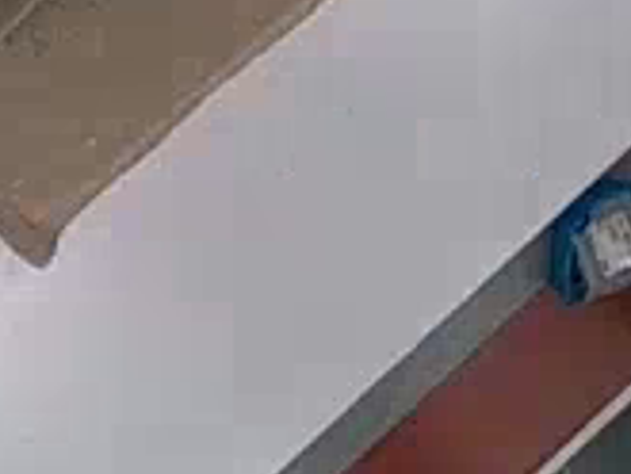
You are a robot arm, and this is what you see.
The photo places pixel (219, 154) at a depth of 41.3 cm.
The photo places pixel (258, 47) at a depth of 37.1 cm.
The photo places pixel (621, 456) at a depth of 333.5 cm.
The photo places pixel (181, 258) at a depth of 43.3 cm.
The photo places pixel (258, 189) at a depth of 44.0 cm.
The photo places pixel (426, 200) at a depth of 53.1 cm.
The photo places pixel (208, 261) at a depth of 44.6 cm.
